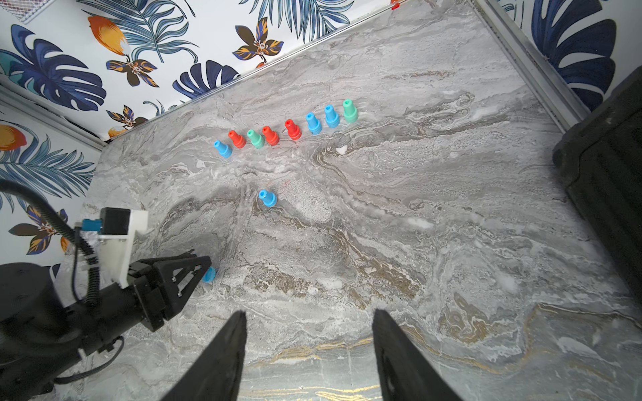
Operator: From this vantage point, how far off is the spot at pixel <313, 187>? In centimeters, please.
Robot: 41.1 centimeters
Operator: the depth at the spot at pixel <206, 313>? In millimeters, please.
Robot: 395 millimeters
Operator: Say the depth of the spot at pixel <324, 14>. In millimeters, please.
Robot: 567 millimeters
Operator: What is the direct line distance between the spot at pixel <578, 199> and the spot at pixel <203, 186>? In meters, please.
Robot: 0.608 meters
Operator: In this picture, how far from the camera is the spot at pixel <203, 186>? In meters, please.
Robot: 0.520 meters
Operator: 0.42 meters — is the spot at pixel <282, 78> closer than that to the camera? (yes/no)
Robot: no
